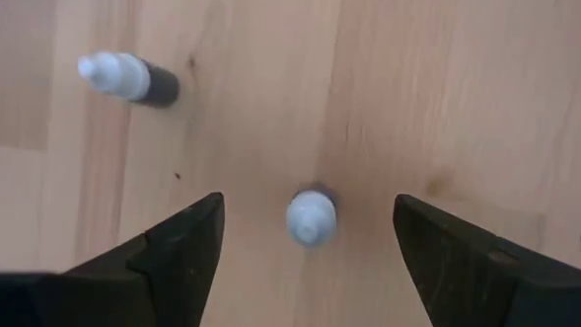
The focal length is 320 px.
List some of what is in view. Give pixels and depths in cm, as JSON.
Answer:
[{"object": "white-capped bottle", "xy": [312, 217], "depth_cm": 10.1}]

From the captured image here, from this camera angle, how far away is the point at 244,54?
145mm

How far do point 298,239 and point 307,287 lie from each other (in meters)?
0.057

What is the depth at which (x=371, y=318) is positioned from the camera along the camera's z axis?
0.145 metres

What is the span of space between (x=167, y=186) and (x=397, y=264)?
112 millimetres

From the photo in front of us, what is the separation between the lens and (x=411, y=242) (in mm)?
94

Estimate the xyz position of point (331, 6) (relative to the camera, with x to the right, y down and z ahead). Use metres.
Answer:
(0.018, -0.068, 0.138)

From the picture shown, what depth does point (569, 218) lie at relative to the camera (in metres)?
0.130

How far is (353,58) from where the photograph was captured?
13.8 cm

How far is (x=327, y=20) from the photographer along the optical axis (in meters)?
0.139

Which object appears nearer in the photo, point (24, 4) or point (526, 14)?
point (526, 14)

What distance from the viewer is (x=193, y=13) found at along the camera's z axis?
14.7cm

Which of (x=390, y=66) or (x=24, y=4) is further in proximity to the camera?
(x=24, y=4)

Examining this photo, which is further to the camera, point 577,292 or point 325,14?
point 325,14

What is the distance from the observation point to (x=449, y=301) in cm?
7.7

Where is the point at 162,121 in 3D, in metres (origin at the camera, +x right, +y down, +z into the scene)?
(-0.062, -0.021, 0.153)

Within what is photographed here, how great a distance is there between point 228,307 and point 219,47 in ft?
0.404

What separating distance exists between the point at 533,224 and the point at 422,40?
87mm
